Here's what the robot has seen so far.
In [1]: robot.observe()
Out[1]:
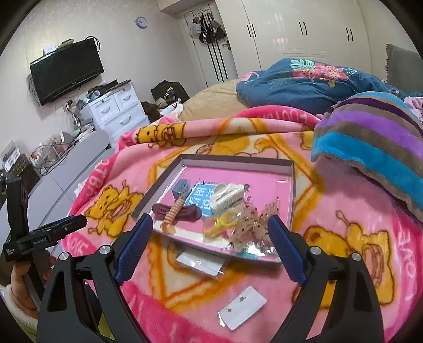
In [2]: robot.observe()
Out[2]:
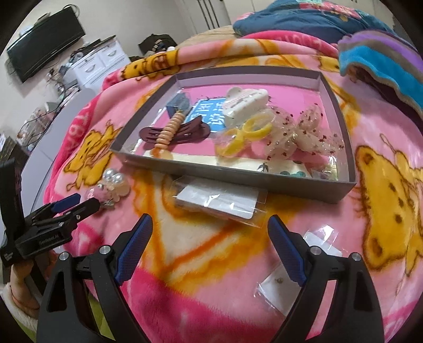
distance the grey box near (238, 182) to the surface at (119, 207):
16 cm
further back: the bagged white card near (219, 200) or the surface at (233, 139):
the surface at (233, 139)
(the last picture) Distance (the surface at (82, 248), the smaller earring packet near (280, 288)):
24 cm
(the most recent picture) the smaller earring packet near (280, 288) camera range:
9 cm
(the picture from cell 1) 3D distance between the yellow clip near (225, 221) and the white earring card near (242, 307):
15 cm
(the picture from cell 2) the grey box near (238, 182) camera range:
15 cm
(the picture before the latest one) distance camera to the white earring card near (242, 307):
16 cm
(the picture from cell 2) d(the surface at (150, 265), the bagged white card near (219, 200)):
10 cm
